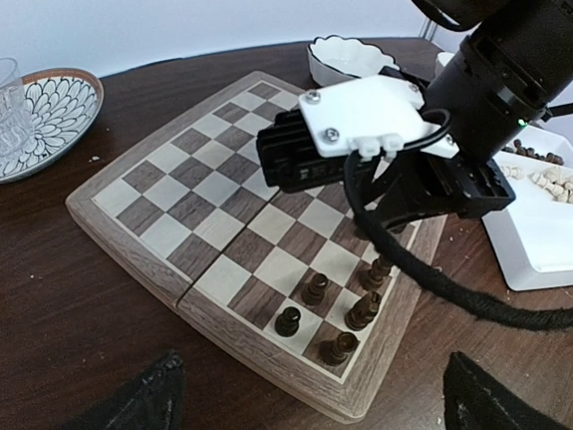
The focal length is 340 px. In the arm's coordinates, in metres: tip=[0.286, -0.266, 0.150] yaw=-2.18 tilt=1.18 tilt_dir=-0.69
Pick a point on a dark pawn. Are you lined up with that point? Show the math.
Dark pawn: at (286, 325)
Spot straight below the gripper: (276, 416)
Gap right in the picture ≈ 0.000 m
Gap up in the picture ≈ 0.055 m
Picture right, in the arm's axes = (cos(yaw), sin(yaw)) = (cos(-2.18), sin(-2.18)) = (-0.572, -0.820)
Picture up, in the arm's axes = (-sin(yaw), cos(yaw)) = (0.820, -0.572)
Move = gap right × picture right + gap up × picture up = 0.000 × (-0.572, -0.820) + 0.055 × (0.820, -0.572) = (0.045, -0.031) m
Target = tip + move = (0.286, -0.266) + (0.045, -0.031) = (0.331, -0.297) m
Distance to move = √(0.045² + (-0.031)²) = 0.055 m
Lined up (within 0.02 m)? 0.055 ≥ 0.02, so no
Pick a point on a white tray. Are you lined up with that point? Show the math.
White tray: at (549, 244)
Spot straight below the gripper: (276, 416)
Gap right in the picture ≈ 0.325 m
Gap up in the picture ≈ 0.174 m
Picture right, in the arm's axes = (cos(yaw), sin(yaw)) = (cos(-2.18), sin(-2.18)) = (-0.572, -0.820)
Picture up, in the arm's axes = (-sin(yaw), cos(yaw)) = (0.820, -0.572)
Move = gap right × picture right + gap up × picture up = 0.325 × (-0.572, -0.820) + 0.174 × (0.820, -0.572) = (-0.043, -0.366) m
Target = tip + move = (0.286, -0.266) + (-0.043, -0.366) = (0.243, -0.632) m
Distance to move = √((-0.043)² + (-0.366)²) = 0.369 m
Lined up (within 0.02 m)? 0.369 ≥ 0.02, so no
